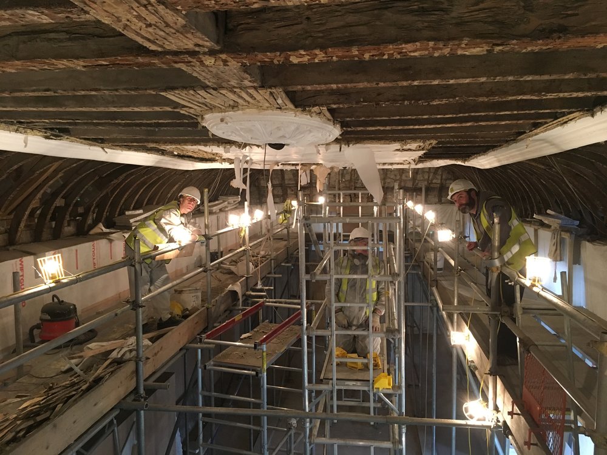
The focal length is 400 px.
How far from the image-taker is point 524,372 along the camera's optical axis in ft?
8.39

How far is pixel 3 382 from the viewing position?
3705mm

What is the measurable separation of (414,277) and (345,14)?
397 inches

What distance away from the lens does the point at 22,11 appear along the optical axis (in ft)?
4.27

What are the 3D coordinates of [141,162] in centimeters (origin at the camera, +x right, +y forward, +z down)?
(-210, 515, -84)

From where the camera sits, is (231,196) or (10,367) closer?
(10,367)

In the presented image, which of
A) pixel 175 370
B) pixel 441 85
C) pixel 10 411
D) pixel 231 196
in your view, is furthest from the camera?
pixel 231 196

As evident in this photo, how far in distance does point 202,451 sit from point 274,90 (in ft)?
14.5

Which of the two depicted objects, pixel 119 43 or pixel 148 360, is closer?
pixel 119 43

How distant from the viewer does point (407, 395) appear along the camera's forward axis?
8.46 metres

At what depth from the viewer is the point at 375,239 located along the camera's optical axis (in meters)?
5.04

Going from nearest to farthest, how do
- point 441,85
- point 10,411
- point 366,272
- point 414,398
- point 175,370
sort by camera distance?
point 441,85, point 10,411, point 366,272, point 175,370, point 414,398

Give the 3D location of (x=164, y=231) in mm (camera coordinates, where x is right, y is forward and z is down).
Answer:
(-1573, 4527, 45)

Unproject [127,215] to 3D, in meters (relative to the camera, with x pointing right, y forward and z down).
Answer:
(-3.13, 7.12, -0.21)

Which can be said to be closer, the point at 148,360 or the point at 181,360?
the point at 148,360

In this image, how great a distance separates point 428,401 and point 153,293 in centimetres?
672

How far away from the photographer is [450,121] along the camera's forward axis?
314cm

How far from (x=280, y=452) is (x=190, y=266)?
4.59 meters

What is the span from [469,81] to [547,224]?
6.07 meters

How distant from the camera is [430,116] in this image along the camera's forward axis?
291 cm

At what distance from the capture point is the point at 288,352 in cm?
838

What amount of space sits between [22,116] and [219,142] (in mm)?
1753

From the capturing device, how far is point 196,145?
14.4 ft
